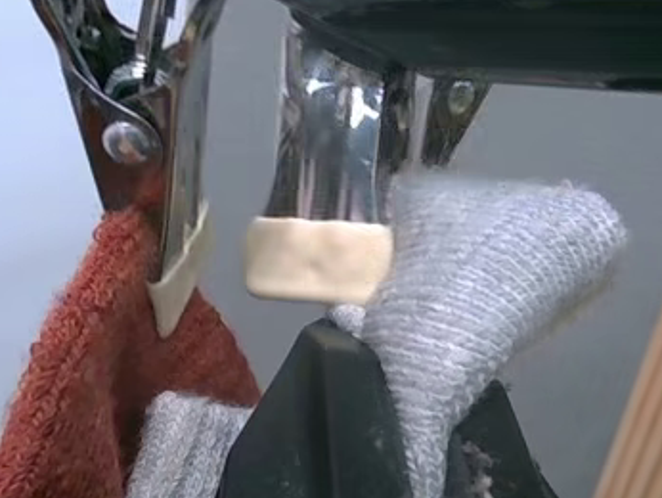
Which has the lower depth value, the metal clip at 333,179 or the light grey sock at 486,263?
The light grey sock is closer.

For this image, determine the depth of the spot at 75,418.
Depth: 8.0 centimetres.

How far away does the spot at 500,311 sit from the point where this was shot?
The spot at 500,311 sits about 7.5 centimetres away.

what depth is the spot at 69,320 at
Roughly 8.4 centimetres.

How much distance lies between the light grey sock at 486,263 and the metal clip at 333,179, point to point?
I'd say 3.0 centimetres.

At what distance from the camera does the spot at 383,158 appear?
The depth is 10.2 centimetres.

